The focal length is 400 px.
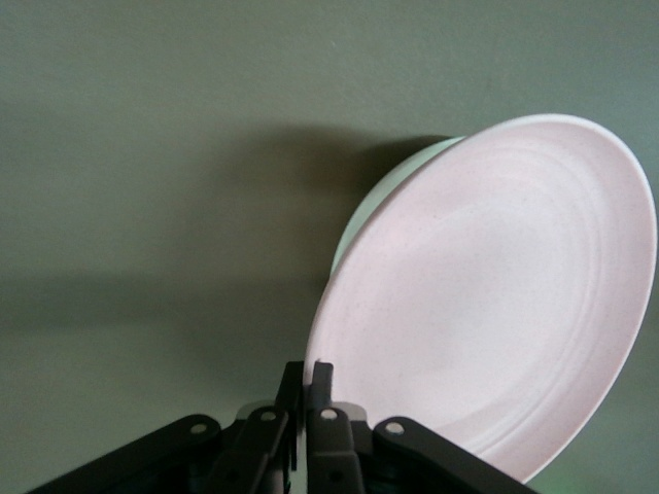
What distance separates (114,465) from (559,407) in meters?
0.22

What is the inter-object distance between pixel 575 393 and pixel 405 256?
5.21 inches

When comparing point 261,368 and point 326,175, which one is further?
point 261,368

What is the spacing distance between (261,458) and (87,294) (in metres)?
0.17

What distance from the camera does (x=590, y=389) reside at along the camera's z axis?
0.702ft

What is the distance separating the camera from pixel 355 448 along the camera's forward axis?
0.11 m

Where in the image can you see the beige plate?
(396, 185)

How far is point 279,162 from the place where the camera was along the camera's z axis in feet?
0.75

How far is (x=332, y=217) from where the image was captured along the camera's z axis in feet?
0.82

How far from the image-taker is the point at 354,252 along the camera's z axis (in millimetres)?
149

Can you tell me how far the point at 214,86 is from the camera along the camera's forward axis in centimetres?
20.6

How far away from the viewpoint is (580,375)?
216mm

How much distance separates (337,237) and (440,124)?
3.80 inches

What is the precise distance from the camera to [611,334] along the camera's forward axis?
0.686ft

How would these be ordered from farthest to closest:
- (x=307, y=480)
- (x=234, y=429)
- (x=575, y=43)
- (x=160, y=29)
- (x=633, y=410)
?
(x=633, y=410) → (x=575, y=43) → (x=160, y=29) → (x=234, y=429) → (x=307, y=480)

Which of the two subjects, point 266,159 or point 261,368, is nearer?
point 266,159

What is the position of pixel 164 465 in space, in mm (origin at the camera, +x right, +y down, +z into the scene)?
(-42, 53, 98)

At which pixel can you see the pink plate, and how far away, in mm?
(494, 298), 196 mm

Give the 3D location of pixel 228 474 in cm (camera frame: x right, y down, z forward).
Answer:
(-2.3, 5.0, 8.8)
